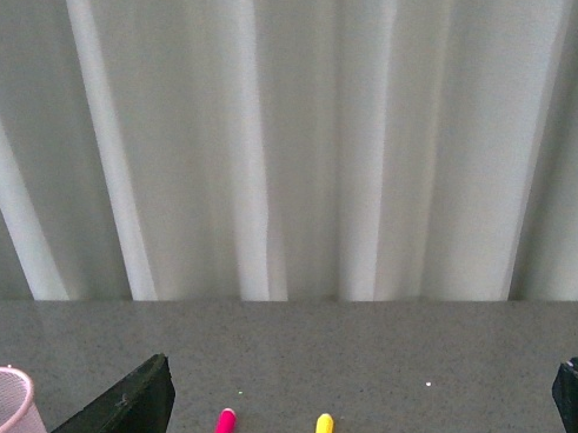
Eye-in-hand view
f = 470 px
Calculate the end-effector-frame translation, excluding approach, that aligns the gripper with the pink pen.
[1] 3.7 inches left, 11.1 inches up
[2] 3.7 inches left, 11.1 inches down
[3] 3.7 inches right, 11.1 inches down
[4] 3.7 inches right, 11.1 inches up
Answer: [2] 3.7 inches left, 11.1 inches down
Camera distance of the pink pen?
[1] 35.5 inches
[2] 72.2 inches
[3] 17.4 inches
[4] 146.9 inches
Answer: [3] 17.4 inches
